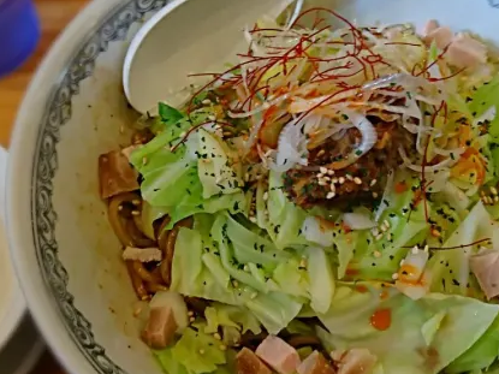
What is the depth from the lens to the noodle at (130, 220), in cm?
29.1
